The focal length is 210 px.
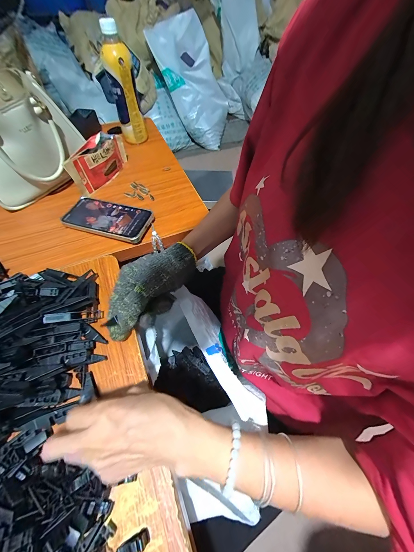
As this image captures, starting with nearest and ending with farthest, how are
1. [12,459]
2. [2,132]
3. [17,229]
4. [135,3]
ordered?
[12,459] → [2,132] → [17,229] → [135,3]

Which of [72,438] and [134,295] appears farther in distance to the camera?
[134,295]

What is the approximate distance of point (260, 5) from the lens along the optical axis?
161.0 centimetres

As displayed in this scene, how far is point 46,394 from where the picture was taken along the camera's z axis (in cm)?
25.0

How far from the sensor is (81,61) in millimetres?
1341

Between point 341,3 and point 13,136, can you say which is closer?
point 341,3

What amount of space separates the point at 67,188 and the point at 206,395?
21.81 inches

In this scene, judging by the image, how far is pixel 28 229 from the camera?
0.417 m

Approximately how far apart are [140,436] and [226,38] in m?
2.461

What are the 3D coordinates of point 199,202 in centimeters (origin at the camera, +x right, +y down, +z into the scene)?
(-1.6, -16.0, 46.6)

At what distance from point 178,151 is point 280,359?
1738mm

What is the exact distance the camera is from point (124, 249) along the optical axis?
39.9 cm

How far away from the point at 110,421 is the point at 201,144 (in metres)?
1.841

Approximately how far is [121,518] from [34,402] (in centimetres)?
15.4

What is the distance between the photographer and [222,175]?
1244mm

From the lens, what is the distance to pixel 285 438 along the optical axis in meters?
0.220

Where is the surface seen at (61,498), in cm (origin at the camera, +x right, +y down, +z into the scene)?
(-14.4, 21.9, 21.1)

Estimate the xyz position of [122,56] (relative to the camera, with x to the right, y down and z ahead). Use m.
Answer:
(-0.171, -0.443, 0.432)

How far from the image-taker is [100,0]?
1.408 metres

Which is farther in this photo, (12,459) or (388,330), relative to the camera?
(12,459)

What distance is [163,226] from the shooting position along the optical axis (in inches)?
16.85

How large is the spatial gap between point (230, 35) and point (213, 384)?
237.0 cm

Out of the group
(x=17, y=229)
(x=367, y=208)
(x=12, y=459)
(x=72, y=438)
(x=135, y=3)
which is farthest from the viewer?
(x=135, y=3)
